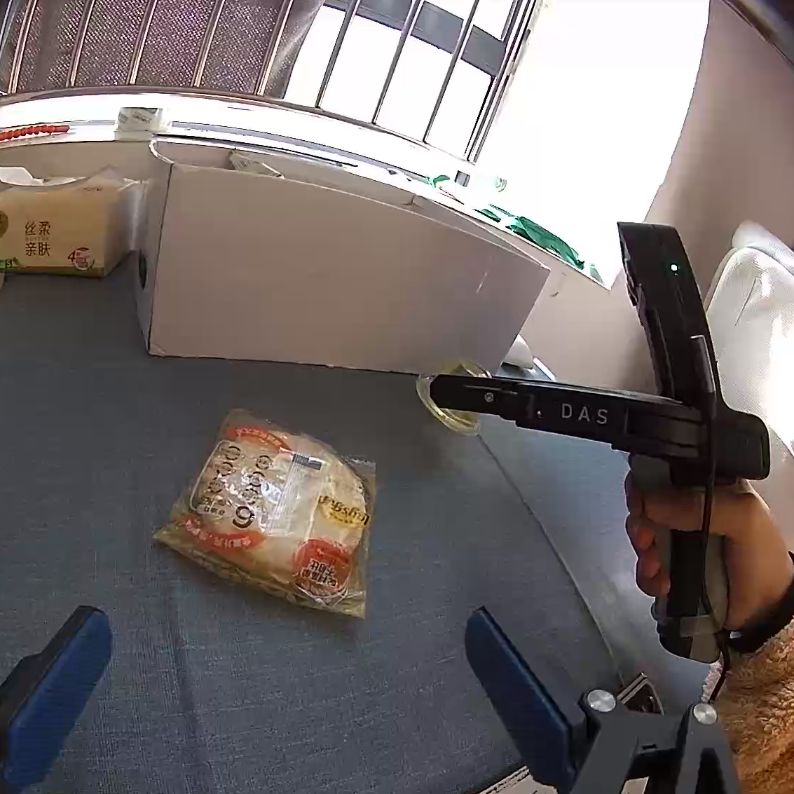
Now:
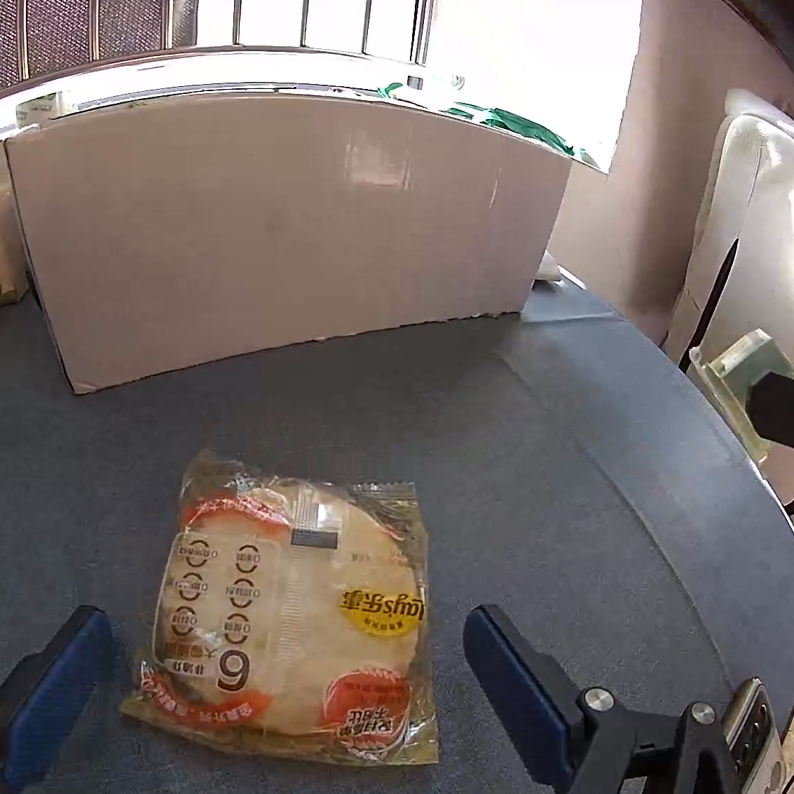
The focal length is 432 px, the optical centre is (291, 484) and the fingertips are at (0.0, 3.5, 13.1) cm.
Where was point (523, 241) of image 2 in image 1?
[499, 327]
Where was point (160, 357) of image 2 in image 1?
[218, 345]
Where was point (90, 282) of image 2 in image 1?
[194, 278]
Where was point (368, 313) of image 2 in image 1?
[371, 356]
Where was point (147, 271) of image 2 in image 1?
[232, 283]
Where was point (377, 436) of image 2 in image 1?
[357, 432]
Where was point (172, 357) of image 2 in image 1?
[226, 348]
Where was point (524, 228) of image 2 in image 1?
[502, 317]
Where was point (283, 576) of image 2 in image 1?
[284, 476]
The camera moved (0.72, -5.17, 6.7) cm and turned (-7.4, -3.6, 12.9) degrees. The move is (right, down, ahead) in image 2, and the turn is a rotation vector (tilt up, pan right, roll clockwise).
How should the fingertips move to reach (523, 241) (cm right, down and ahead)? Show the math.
In image 1: (499, 327)
Lens distortion: too large to triangulate
Depth by eye ~ 19.8 cm
Right of the camera ~ 13.8 cm
Down from the camera ~ -14.4 cm
From the fingertips = (right, down, depth) - fingertips = (13.8, -14.4, 19.8) - (0.0, 3.5, 13.1) = (13.8, -17.9, 6.7) cm
If I closed now, would that point be between the fingertips? no
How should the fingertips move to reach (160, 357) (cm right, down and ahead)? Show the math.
In image 1: (218, 345)
Lens distortion: small
Without the rotation = (218, 345) rotated by (7.4, 3.6, -12.9) degrees = (206, 301)
Shift in y = 301 - 357 = -56 px
Pixels from centre = 301 - 484 = -183 px
Depth = (focal length * move down - pixels from centre * move ahead) / shift = (432 * (-5.17) - (-183) * 6.7) / (-56) = (-2233.44 - (-1226.1)) / (-56) = -1007.34 / (-56) = 18.0 cm
Right of the camera ~ -5.8 cm
Down from the camera ~ -5.6 cm
From the fingertips = (right, down, depth) - fingertips = (-5.8, -5.6, 18.0) - (0.0, 3.5, 13.1) = (-5.8, -9.1, 4.9) cm
If I closed now, would that point be between the fingertips? no
